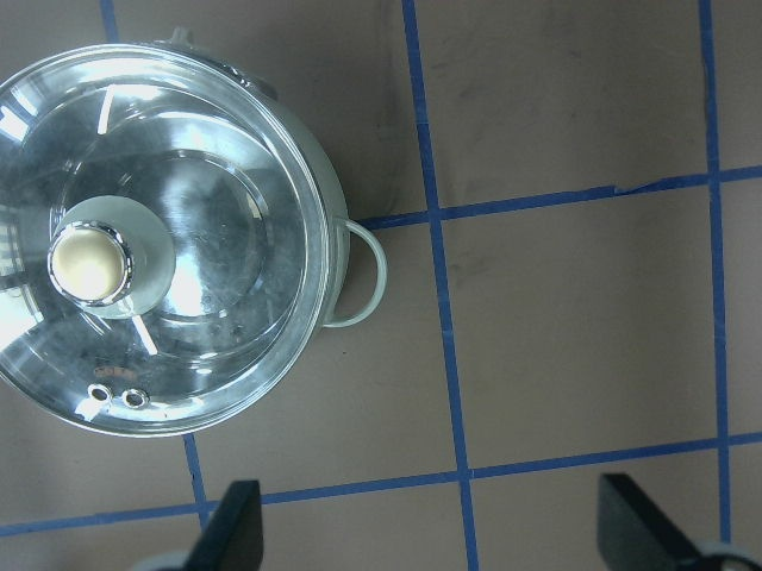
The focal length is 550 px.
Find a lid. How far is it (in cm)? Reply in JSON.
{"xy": [186, 262], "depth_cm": 35.9}
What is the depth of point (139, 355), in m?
0.363
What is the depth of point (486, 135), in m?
0.455
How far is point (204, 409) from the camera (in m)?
0.354
